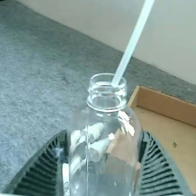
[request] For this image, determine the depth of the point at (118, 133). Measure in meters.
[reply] It's 0.110 m away.
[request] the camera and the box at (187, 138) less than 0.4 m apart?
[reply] Yes.
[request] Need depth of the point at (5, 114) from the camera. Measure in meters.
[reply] Depth: 0.306 m.
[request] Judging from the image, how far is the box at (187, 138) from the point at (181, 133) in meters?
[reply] It comes to 0.012 m.
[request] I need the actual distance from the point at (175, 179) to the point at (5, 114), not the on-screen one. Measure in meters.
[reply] My estimate is 0.276 m.
